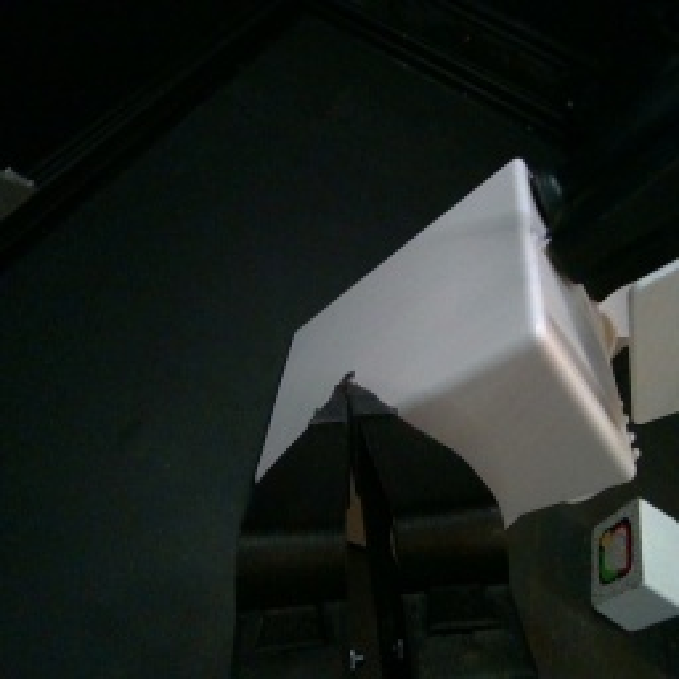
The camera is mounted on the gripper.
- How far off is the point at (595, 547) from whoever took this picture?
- 24.2 cm
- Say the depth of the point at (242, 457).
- 22.7 cm
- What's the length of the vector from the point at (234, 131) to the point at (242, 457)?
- 22.9 cm
